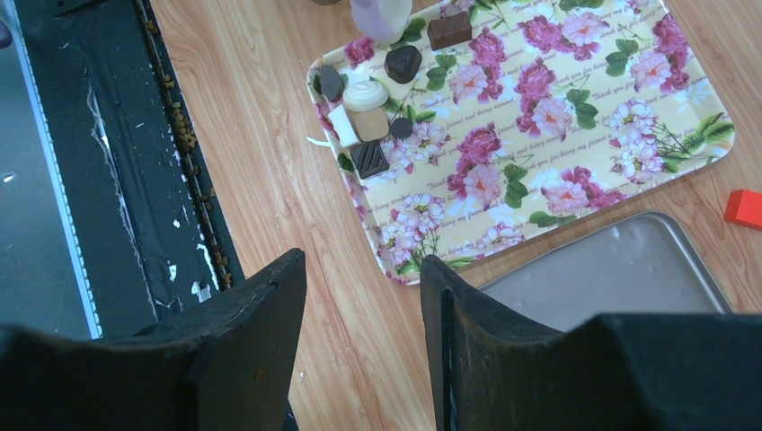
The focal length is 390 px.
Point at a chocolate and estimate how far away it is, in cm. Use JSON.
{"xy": [451, 30], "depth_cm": 32.7}
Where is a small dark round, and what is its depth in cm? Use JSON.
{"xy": [401, 127], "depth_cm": 32.8}
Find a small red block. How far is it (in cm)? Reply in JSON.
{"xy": [744, 202], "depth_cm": 29.2}
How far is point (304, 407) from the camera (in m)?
0.32
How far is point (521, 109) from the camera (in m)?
0.32
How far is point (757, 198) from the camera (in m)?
0.29
